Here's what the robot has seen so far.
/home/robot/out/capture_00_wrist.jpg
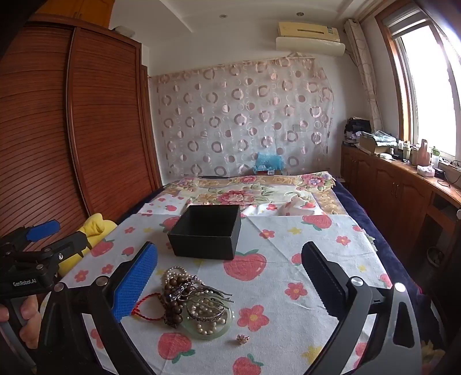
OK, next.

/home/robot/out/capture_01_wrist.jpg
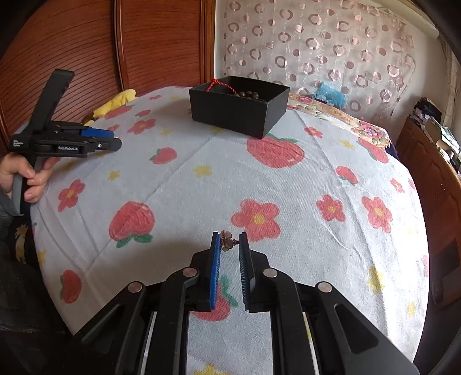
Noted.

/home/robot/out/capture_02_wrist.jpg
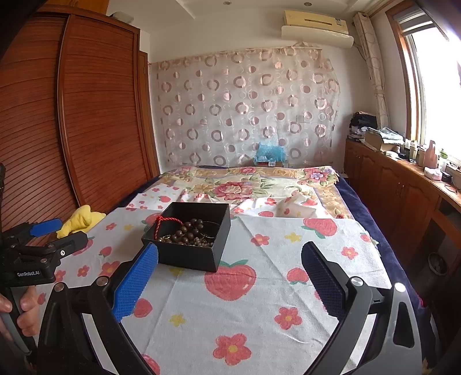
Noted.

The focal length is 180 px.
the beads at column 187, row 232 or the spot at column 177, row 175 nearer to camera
the beads at column 187, row 232
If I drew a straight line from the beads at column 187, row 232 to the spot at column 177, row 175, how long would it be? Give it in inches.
About 46.3 inches, straight-line.
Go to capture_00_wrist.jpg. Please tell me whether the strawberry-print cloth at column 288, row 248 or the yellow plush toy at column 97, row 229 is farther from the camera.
The yellow plush toy is more distant.
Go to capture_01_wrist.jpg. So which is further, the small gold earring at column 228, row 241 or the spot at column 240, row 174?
The spot at column 240, row 174 is deeper.
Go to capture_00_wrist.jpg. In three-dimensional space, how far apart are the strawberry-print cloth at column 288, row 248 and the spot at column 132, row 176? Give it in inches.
~48.1 inches
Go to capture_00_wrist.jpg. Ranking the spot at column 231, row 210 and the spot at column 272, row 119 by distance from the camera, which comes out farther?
The spot at column 272, row 119.
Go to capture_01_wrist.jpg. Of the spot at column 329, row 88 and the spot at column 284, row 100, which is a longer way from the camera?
The spot at column 329, row 88 is the more distant one.
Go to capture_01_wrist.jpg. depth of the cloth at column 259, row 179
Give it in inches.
Its depth is about 7.4 inches.
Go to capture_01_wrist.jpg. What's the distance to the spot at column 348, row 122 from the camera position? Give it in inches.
38.6 inches or so.
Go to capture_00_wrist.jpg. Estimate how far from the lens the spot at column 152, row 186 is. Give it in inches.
57.1 inches, roughly.
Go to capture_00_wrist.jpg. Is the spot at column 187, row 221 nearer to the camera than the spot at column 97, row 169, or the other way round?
Going with the spot at column 187, row 221.
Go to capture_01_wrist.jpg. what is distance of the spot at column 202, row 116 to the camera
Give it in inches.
Close to 10.2 inches.
